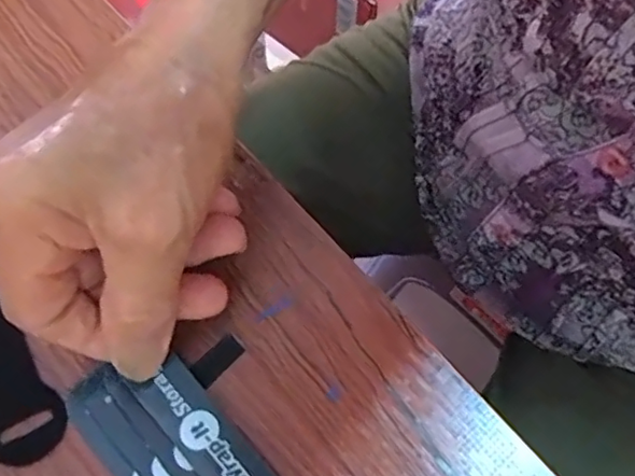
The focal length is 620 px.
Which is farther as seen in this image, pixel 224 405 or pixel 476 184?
pixel 476 184

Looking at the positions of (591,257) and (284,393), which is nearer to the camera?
(284,393)

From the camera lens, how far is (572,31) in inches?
8.73

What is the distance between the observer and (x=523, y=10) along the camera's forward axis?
0.238m

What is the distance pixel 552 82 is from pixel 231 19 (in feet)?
0.415

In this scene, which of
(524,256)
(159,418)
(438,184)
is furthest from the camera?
(438,184)

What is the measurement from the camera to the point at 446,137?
1.115 feet

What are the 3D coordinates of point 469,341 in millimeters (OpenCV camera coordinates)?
(163, 111, 661)

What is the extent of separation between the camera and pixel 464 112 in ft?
1.028

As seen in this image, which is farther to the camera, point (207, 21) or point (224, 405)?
point (224, 405)

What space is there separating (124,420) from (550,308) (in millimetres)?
214

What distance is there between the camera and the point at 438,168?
1.152ft

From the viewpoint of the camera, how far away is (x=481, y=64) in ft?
1.006

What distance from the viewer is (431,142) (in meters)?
0.356

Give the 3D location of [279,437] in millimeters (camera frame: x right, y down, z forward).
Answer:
(-14, 71, 220)

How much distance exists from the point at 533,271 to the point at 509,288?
25mm

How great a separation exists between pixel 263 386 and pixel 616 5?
179 mm

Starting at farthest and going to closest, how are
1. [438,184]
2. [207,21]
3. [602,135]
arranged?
1. [438,184]
2. [602,135]
3. [207,21]

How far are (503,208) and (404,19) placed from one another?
18.1cm

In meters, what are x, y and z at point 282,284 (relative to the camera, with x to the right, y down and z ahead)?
(-0.013, 0.018, 0.236)

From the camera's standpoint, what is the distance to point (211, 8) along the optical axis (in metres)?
0.194

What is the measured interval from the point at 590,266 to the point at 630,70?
0.102 metres

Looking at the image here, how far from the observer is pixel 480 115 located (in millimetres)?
300
